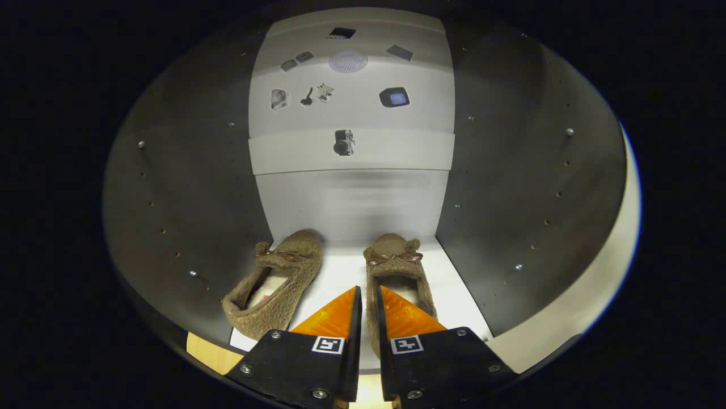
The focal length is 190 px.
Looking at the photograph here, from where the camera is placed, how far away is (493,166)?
0.185 m

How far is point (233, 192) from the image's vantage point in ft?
0.713

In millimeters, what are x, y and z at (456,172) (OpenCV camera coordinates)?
(147, -76, 280)

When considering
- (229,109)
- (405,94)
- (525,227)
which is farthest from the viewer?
(405,94)

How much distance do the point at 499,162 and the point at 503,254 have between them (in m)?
0.125

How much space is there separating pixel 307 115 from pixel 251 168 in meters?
0.139

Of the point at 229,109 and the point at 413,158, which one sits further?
the point at 413,158

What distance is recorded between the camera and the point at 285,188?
0.296 m

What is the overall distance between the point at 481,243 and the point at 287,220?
1.085 feet

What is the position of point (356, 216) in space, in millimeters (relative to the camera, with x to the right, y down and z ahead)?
(-21, 10, 337)

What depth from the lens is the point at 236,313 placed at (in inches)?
4.73

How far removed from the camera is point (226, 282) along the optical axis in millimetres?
173

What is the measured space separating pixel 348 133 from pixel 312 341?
0.288 metres

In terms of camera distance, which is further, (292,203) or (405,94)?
(292,203)

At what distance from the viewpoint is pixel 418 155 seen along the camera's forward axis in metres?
0.285

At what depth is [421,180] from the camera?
309 millimetres

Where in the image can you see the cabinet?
(181, 187)

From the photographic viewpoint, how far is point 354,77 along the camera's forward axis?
0.709ft
